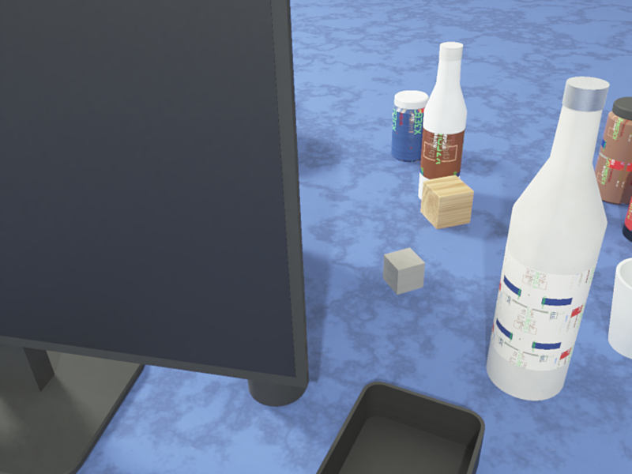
Could you estimate how far the block seen at column 446, row 201 is from the camera?

826 mm

Would the bottle seen at column 551, row 255 be more than 1000 mm from the camera in this shot?

no

Which has the larger depth value, the jar seen at column 408, row 126 or the point at column 92, row 64?

the jar seen at column 408, row 126

Checking: how far is the bottle seen at column 551, row 255 from the block seen at column 446, row 201?

341 mm

